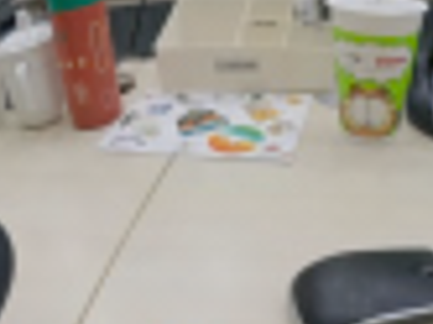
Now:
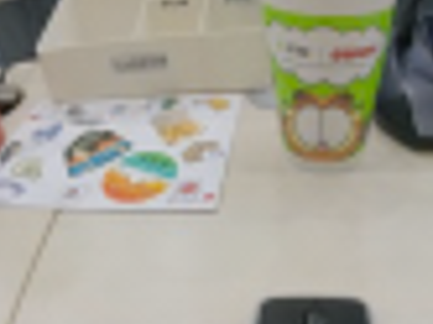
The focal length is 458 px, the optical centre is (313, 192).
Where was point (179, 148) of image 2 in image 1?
[265, 125]
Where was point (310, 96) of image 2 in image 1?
[360, 88]
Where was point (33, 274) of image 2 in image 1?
[156, 191]
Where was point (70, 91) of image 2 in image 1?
[178, 81]
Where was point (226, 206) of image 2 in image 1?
[298, 162]
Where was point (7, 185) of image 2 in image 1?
[131, 139]
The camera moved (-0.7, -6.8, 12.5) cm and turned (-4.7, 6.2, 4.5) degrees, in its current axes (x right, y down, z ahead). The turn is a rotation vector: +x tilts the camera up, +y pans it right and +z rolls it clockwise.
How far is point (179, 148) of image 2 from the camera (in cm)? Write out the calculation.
In image 1: (265, 125)
Lens distortion: small
Corrected for the turn = (265, 125) rotated by (4.7, -6.2, -4.5) degrees = (206, 91)
Disparity in y = 91 - 148 = -57 px
Pixels from centre = 91 - 192 = -101 px
Depth = (focal length * move down - pixels from centre * move ahead) / disparity = (458 * (-6.8) - (-101) * 12.5) / (-57) = (-3114.4 - (-1262.5)) / (-57) = -1851.9 / (-57) = 32.5 cm
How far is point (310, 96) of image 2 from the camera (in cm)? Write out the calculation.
In image 1: (360, 88)
Lens distortion: small
Corrected for the turn = (360, 88) rotated by (4.7, -6.2, -4.5) degrees = (301, 47)
Disparity in y = 47 - 96 = -49 px
Pixels from centre = 47 - 192 = -145 px
Depth = (focal length * move down - pixels from centre * move ahead) / disparity = (458 * (-6.8) - (-145) * 12.5) / (-49) = (-3114.4 - (-1812.5)) / (-49) = -1301.9 / (-49) = 26.6 cm
